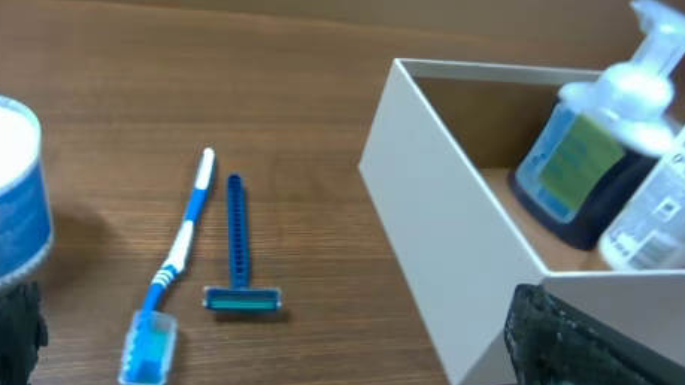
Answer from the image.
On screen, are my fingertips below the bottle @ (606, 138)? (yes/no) Yes.
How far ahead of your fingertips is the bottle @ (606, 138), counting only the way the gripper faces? Estimated 21.7 cm.
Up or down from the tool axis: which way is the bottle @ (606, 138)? You'd move down.
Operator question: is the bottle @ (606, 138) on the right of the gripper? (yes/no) Yes.
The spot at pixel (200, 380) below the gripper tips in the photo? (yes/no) Yes.
